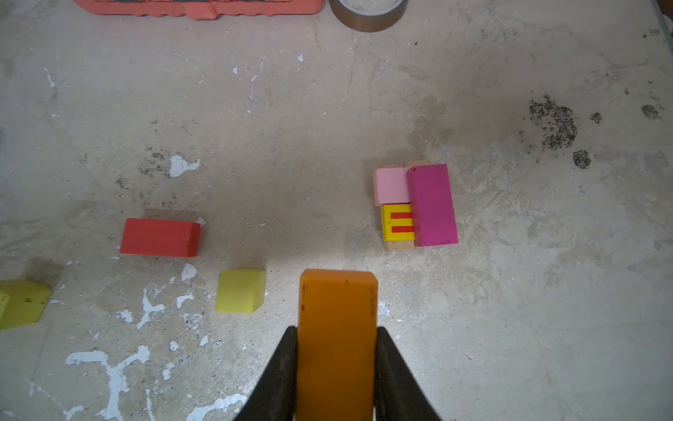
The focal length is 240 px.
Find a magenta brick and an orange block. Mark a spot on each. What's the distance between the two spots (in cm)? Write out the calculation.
Magenta brick: pixel (435, 231), depth ≈ 18.3 cm
Orange block: pixel (337, 294), depth ≈ 8.5 cm
Gap across the image ≈ 7.8 cm
Depth gap = 18.3 − 8.5 = 9.8 cm
Straight-line distance = √(gap across the image² + depth gap²) = √(7.8² + 9.8²) = 12.5 cm
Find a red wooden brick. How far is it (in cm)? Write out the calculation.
Position in the image: (169, 239)
Opposite edges: (123, 235), (198, 240)
Span in pixels = √((198 − 123)² + (240 − 235)²) = 75 px
Real span ≈ 6.4 cm
Depth = focal length × real span ÷ span in pixels = 240 × 6.4 ÷ 75 = 20.5 cm
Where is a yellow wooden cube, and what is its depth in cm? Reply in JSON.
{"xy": [242, 284], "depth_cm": 19.0}
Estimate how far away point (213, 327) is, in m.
0.212
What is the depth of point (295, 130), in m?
0.243
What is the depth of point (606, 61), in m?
0.260
